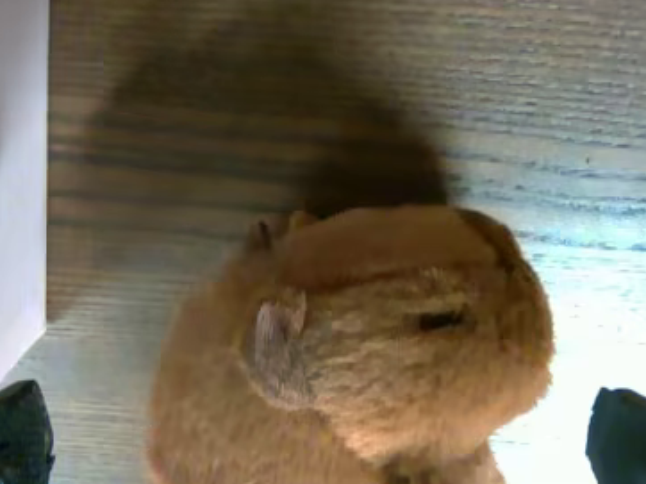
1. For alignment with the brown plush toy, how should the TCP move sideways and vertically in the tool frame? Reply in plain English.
The offset is 0.6 cm to the right and 0.2 cm up.
